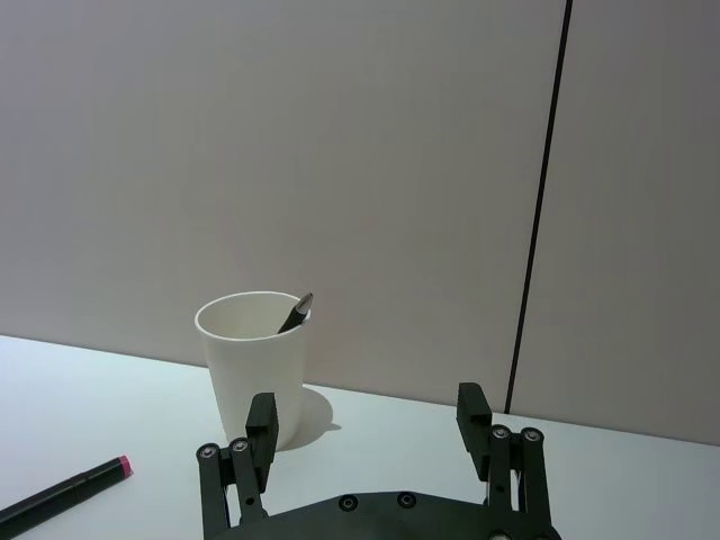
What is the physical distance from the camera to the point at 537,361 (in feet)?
1.28

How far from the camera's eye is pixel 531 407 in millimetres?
405

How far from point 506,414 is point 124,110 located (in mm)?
451

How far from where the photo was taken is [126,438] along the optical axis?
1.251ft

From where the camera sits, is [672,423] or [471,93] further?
[672,423]

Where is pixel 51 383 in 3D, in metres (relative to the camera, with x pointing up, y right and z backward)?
(-0.115, -0.312, -0.447)

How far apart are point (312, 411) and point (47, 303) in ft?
1.11

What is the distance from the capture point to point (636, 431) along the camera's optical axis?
38.9 cm

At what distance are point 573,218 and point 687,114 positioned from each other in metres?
0.10

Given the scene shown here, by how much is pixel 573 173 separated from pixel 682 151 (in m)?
0.07

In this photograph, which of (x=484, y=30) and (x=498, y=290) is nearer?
(x=484, y=30)

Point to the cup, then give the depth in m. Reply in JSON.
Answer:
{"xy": [253, 360], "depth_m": 0.316}

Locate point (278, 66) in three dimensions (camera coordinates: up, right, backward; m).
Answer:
(0.167, -0.065, -0.362)

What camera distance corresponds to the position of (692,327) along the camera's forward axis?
1.149ft

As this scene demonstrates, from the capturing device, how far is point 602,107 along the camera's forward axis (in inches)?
12.47

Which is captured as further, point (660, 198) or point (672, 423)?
point (672, 423)

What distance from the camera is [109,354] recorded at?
0.49m

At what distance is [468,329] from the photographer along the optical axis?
39.6cm
